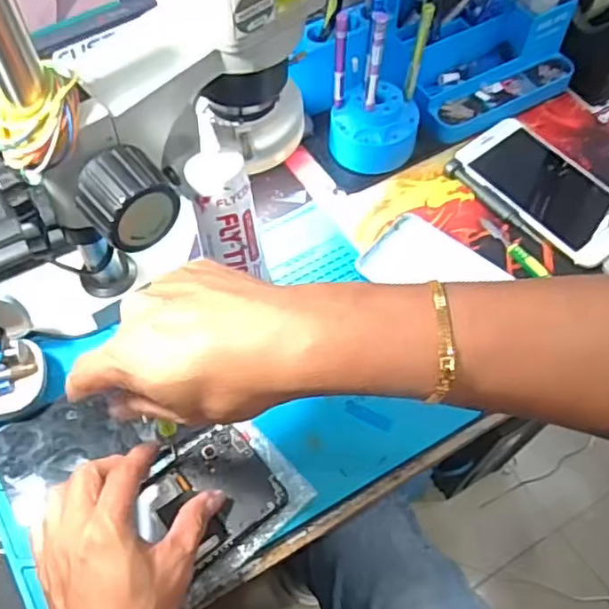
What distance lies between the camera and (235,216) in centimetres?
42.1

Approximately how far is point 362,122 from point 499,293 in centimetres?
31.9

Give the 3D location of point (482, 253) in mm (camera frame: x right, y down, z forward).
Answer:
(149, -42, 552)

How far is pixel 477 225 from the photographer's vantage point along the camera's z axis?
22.13 inches

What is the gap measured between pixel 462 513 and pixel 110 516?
96.8 cm

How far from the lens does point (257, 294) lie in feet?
0.977

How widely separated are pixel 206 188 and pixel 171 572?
23.3 centimetres

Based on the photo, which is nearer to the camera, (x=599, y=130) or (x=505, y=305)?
(x=505, y=305)

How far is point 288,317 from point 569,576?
3.399ft

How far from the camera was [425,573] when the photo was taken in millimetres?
562

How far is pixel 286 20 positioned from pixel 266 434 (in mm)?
270

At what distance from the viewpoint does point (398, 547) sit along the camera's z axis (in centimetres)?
57.1

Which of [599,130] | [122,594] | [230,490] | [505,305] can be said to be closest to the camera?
[505,305]

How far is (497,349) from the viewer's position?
27.0 centimetres

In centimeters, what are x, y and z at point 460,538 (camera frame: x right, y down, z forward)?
(28.9, 43.6, 117.8)

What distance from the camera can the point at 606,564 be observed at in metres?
1.225

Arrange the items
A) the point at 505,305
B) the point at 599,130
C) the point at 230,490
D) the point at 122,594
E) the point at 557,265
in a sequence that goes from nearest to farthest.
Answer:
the point at 505,305, the point at 122,594, the point at 230,490, the point at 557,265, the point at 599,130

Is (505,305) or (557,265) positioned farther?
(557,265)

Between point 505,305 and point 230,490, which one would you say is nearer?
point 505,305

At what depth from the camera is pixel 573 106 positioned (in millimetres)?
625

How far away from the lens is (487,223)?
21.96 inches

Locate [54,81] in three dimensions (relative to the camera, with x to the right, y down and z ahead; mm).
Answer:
(-136, -120, 349)

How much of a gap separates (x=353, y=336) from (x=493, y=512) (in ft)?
3.458
